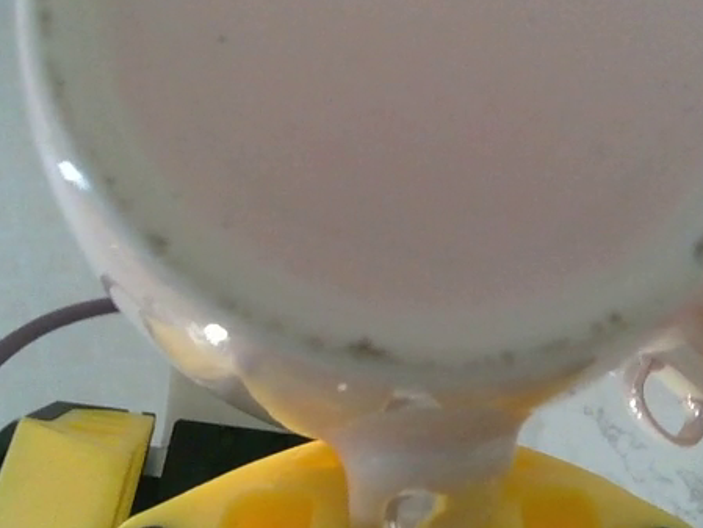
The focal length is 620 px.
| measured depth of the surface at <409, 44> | 6 centimetres |
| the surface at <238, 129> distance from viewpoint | 6 centimetres |
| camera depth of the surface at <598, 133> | 6 centimetres |
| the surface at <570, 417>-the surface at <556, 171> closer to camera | the surface at <556, 171> |
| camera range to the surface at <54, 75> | 6 centimetres |
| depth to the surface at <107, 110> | 6 centimetres |
